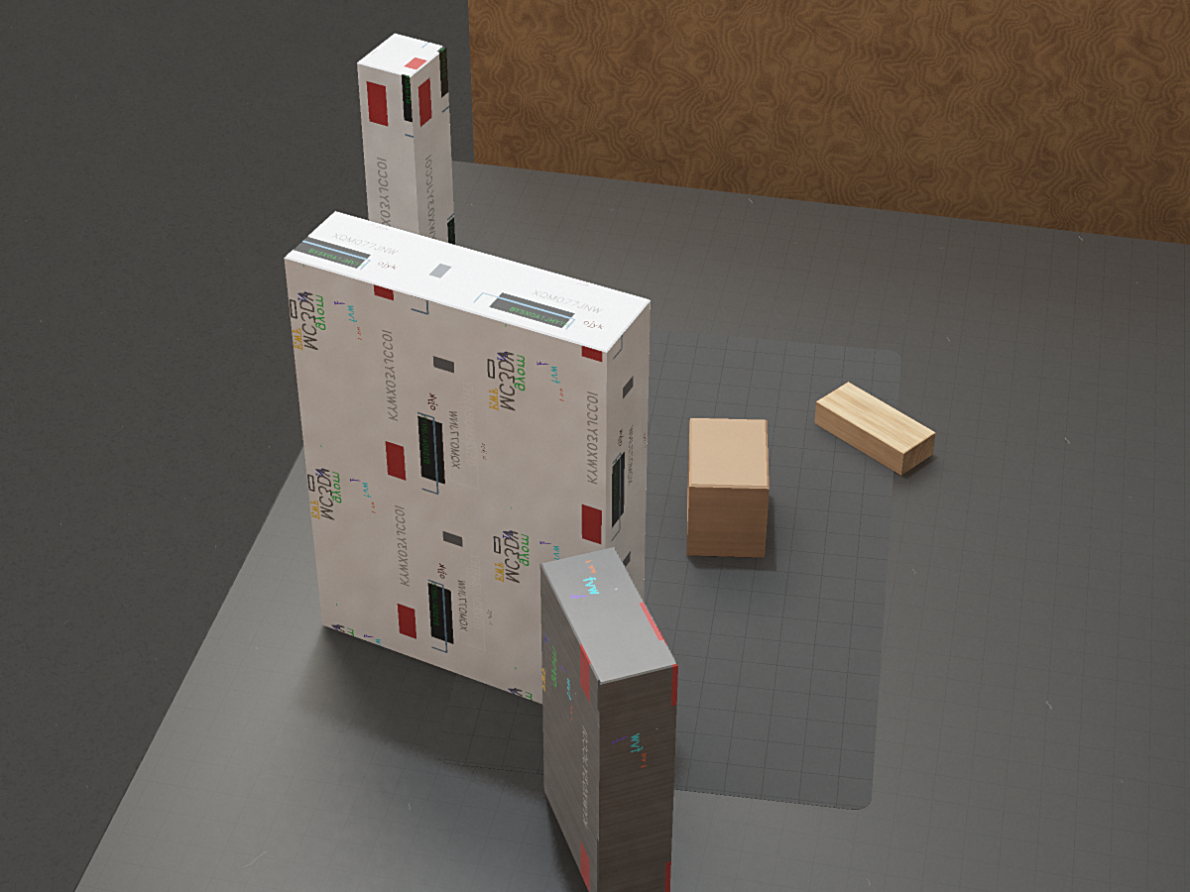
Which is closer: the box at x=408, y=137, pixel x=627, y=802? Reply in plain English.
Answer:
Of the box at x=408, y=137 and pixel x=627, y=802, the camera is closer to pixel x=627, y=802.
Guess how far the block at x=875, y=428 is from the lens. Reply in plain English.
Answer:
The block at x=875, y=428 appears at a camera distance of 4.7 feet.
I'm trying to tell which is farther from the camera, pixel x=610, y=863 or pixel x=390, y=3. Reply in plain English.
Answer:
When pixel x=610, y=863 and pixel x=390, y=3 are compared by camera distance, the farther is pixel x=390, y=3.
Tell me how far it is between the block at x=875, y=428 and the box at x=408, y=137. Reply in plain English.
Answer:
The distance of the block at x=875, y=428 from the box at x=408, y=137 is about 1.2 feet.
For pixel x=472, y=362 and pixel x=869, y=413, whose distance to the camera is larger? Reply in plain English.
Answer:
Comparing pixel x=869, y=413 and pixel x=472, y=362, the more distant object is pixel x=869, y=413.
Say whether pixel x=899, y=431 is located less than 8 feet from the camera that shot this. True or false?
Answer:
true
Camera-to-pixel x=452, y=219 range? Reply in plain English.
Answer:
Seen from the camera, pixel x=452, y=219 lies at a depth of 5.0 feet.
